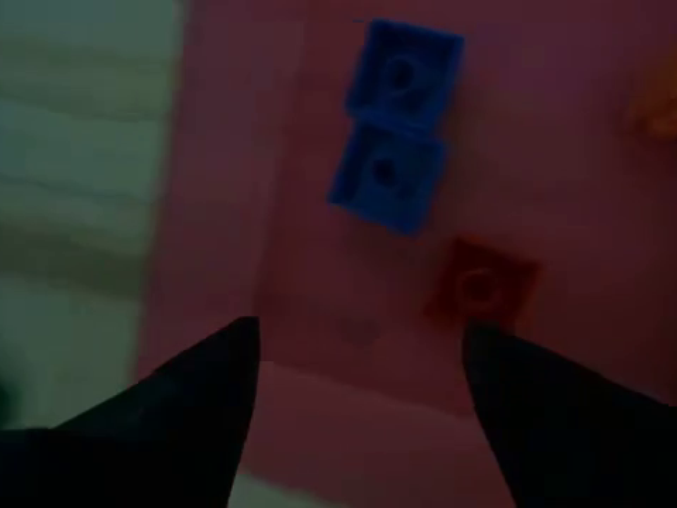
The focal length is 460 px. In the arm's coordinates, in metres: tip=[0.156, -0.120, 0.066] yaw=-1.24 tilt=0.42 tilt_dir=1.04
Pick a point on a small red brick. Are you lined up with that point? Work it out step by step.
Small red brick: pixel (476, 280)
Going straight down, the gripper lands at: (404, 294)
Gap right in the picture ≈ 0.026 m
Gap up in the picture ≈ 0.008 m
Picture right, in the arm's axes = (cos(yaw), sin(yaw)) = (cos(-1.24), sin(-1.24)) = (0.325, -0.946)
Picture up, in the arm's axes = (-sin(yaw), cos(yaw)) = (0.946, 0.325)
Move = gap right × picture right + gap up × picture up = 0.026 × (0.325, -0.946) + 0.008 × (0.946, 0.325) = (0.016, -0.022) m
New position = tip + move = (0.156, -0.120) + (0.016, -0.022) = (0.172, -0.142) m
Distance to move = √(0.016² + (-0.022)²) = 0.027 m
Lined up (within 0.02 m)? 0.027 ≥ 0.02, so no
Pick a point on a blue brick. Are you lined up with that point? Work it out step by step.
Blue brick: pixel (392, 127)
Going straight down, the gripper lands at: (404, 294)
Gap right in the picture ≈ -0.002 m
Gap up in the picture ≈ 0.060 m
Picture right, in the arm's axes = (cos(yaw), sin(yaw)) = (cos(-1.24), sin(-1.24)) = (0.325, -0.946)
Picture up, in the arm's axes = (-sin(yaw), cos(yaw)) = (0.946, 0.325)
Move = gap right × picture right + gap up × picture up = -0.002 × (0.325, -0.946) + 0.060 × (0.946, 0.325) = (0.056, 0.021) m
New position = tip + move = (0.156, -0.120) + (0.056, 0.021) = (0.212, -0.099) m
Distance to move = √(0.056² + 0.021²) = 0.060 m
Lined up (within 0.02 m)? 0.060 ≥ 0.02, so no
